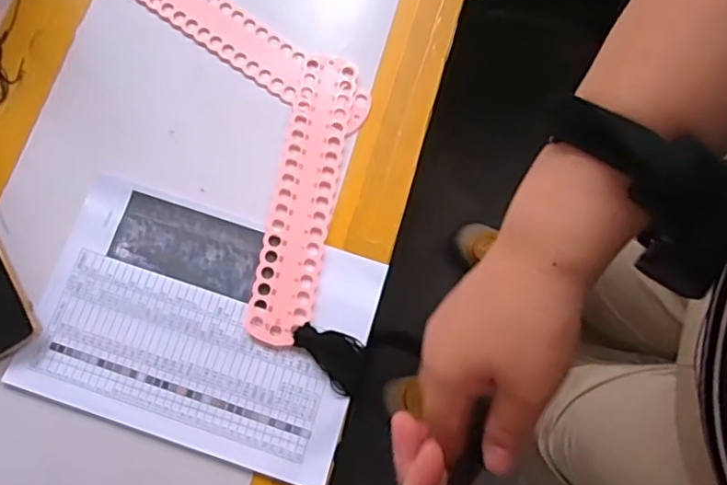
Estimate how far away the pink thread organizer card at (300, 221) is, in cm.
56.0
